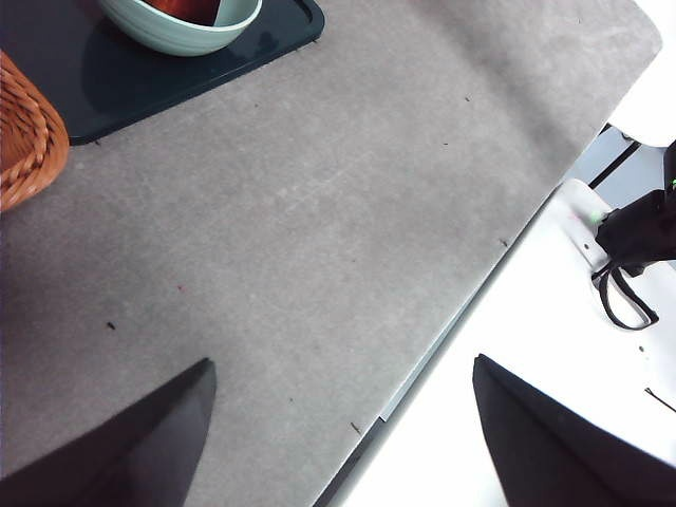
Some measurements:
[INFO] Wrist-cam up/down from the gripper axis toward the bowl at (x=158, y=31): Up
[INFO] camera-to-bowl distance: 31 centimeters
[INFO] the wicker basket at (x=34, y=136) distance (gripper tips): 21 centimeters
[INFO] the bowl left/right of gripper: Left
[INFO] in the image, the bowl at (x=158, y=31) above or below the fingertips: Above
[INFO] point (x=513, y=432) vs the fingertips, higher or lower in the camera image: Lower
